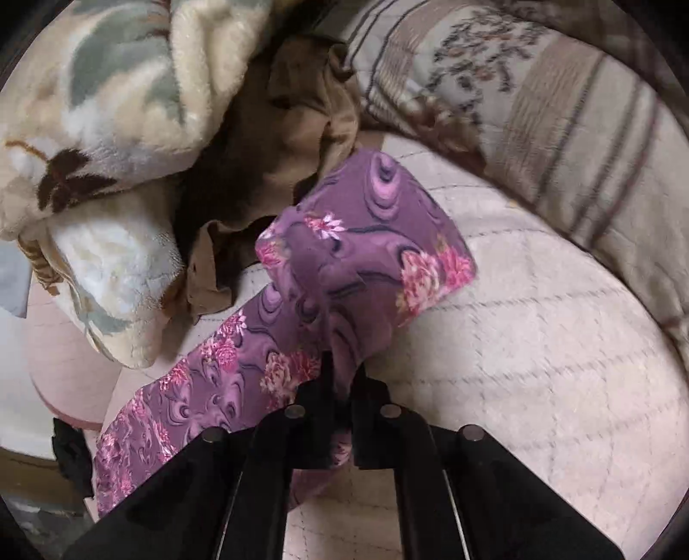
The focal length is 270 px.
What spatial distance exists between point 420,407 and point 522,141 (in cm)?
15.8

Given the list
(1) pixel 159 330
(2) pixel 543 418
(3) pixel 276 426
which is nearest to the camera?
(3) pixel 276 426

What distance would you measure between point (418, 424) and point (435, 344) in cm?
7.0

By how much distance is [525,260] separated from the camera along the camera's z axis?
0.384ft

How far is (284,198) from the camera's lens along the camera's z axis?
15.4 centimetres

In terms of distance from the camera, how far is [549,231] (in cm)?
11.2

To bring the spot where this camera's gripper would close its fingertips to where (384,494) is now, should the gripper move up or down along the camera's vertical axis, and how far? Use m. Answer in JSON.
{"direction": "down", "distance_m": 0.082}

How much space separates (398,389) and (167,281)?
0.488 ft

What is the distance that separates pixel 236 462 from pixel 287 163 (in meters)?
0.156

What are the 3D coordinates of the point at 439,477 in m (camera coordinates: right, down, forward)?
(0.022, 0.044, 0.047)

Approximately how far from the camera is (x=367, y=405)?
0.082 metres

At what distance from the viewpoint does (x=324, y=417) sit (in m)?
0.075

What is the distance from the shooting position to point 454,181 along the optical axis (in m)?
0.149

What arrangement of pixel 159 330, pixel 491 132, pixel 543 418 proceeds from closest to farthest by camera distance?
pixel 543 418 < pixel 491 132 < pixel 159 330

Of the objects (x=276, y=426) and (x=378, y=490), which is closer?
(x=276, y=426)

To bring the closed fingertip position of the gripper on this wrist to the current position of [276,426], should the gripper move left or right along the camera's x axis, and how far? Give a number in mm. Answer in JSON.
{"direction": "left", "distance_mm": 20}

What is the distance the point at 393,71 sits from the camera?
14.3 cm

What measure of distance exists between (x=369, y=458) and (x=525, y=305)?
0.107 meters

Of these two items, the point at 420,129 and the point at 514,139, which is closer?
the point at 514,139

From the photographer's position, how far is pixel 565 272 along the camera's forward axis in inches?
4.06

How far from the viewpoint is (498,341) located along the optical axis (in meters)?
0.115

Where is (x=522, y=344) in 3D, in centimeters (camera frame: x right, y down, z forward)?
(9.0, 2.8, 10.9)

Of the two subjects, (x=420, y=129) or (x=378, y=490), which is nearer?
(x=378, y=490)

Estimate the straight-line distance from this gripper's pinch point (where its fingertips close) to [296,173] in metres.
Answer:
0.114

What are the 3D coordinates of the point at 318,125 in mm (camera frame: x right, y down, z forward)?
(-16, -105, 146)

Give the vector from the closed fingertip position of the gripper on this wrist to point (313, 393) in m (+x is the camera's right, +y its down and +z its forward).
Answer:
(-0.011, 0.000, -0.041)

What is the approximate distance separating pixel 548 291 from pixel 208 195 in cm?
20.1
